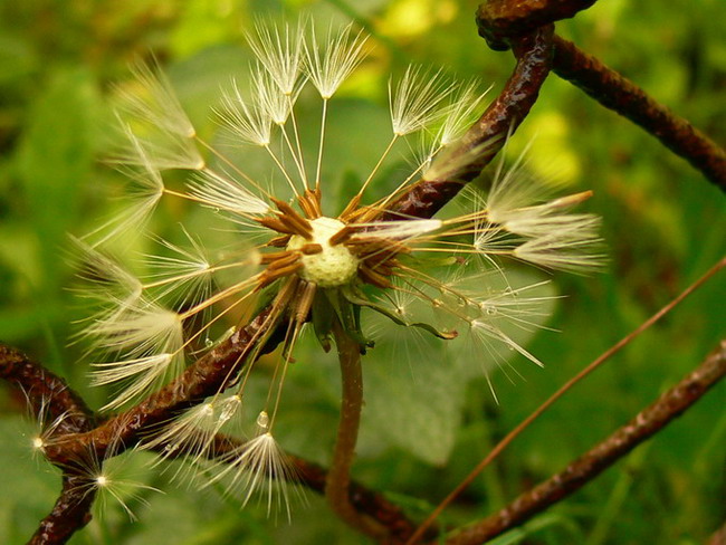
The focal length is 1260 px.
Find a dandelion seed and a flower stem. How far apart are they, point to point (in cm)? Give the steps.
Dandelion seed: at (259, 469), depth: about 9.7 cm
Flower stem: at (347, 436), depth: about 10.3 cm
Difference in the image plane: about 0.7 cm
Depth difference = 10.3 - 9.7 = 0.6 cm
Straight-line distance = sqrt(difference in the image plane^2 + depth difference^2) = sqrt(0.7^2 + 0.6^2) = 0.9 cm
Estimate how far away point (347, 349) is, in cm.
9.3
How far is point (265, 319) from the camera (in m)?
0.09
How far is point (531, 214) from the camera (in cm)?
9.4
